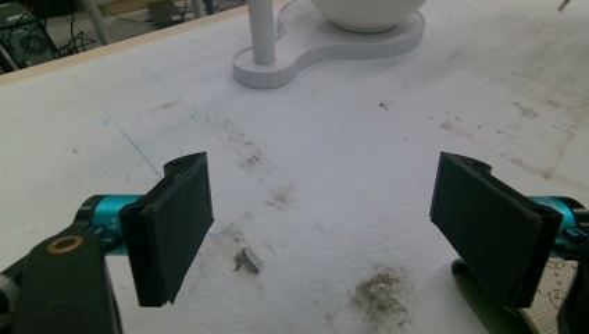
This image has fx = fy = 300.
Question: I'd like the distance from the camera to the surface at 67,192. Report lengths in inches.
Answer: Maybe 7.0 in.

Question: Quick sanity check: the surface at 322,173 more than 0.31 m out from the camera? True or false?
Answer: false

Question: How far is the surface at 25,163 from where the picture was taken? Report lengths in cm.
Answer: Roughly 19.6 cm.

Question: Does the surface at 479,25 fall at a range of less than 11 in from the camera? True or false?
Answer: false

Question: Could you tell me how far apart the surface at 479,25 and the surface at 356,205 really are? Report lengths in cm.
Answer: Around 34.5 cm.

